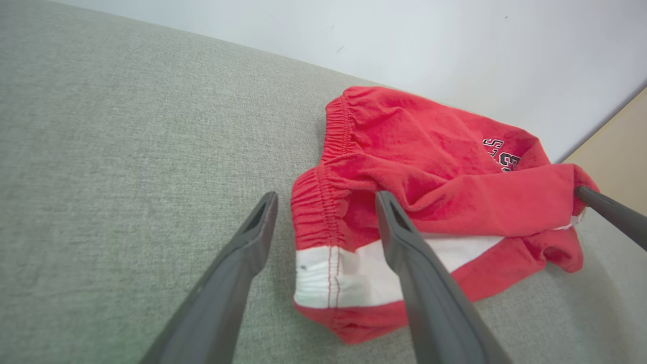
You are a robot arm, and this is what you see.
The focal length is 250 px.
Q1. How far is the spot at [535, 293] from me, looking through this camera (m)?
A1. 0.19 m

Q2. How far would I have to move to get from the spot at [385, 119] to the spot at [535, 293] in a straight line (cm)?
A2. 18 cm

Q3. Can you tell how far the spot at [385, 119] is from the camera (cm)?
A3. 21 cm

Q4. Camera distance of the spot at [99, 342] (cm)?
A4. 8 cm

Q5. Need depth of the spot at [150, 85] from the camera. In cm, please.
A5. 17 cm

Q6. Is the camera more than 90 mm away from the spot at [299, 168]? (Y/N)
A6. Y

